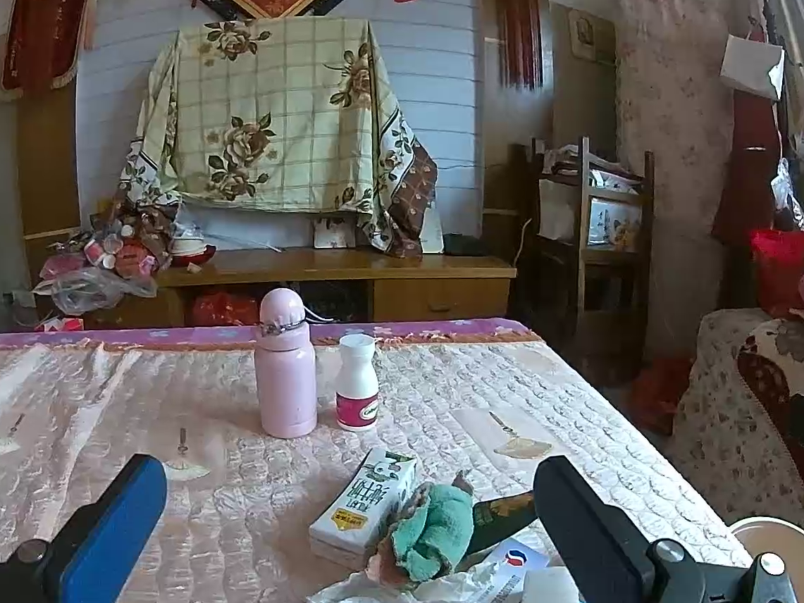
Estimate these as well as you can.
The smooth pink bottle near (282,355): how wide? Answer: 6.4 centimetres
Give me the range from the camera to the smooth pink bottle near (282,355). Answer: 45.2 centimetres
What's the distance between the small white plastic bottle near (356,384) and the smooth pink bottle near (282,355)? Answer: 9.1 centimetres
